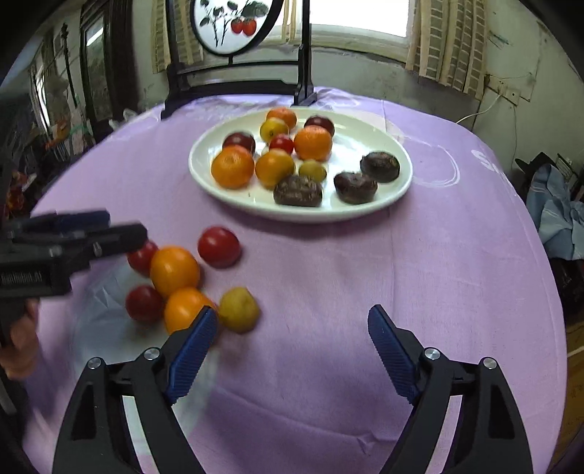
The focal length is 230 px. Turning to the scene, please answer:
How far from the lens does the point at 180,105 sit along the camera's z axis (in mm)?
449

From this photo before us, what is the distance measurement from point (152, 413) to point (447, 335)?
17.7 cm

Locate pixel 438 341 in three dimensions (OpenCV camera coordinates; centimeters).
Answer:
(10.4, 6.6, 12.7)

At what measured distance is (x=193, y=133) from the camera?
321 millimetres

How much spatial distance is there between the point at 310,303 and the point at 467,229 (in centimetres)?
18.9

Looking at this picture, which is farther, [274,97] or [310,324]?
[274,97]

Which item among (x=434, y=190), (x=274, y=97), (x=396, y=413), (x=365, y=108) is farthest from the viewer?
(x=274, y=97)

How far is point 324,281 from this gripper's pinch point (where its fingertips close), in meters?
0.042

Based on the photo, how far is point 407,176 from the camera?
7.94 inches

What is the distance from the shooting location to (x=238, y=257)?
176 mm

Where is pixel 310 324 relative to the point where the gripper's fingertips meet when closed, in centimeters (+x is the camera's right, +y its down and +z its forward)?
(1.0, 1.4, 1.4)

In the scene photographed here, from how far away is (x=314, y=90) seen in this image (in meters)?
0.462

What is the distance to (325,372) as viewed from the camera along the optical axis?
123 mm

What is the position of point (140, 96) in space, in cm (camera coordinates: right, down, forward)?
(-108.3, -107.9, 103.9)

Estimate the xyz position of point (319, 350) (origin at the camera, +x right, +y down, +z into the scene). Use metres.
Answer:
(0.016, 0.065, 0.132)

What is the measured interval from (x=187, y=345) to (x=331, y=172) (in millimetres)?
223

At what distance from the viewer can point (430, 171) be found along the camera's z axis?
9.79 inches

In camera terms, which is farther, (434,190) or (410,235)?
(434,190)

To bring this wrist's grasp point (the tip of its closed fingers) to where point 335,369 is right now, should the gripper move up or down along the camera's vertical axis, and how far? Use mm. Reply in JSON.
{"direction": "down", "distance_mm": 39}

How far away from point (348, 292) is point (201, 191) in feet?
0.597

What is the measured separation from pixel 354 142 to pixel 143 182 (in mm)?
295

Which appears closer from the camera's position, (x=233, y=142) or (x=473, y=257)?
(x=473, y=257)

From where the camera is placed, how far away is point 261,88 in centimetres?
39.1

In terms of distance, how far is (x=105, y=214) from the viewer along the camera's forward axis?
15.3 centimetres

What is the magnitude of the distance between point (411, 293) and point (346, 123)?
265mm

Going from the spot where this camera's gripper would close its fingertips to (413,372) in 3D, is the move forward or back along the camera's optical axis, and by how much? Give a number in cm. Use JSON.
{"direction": "back", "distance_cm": 6.5}

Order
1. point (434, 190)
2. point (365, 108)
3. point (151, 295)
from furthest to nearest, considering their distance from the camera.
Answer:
point (365, 108) > point (434, 190) > point (151, 295)
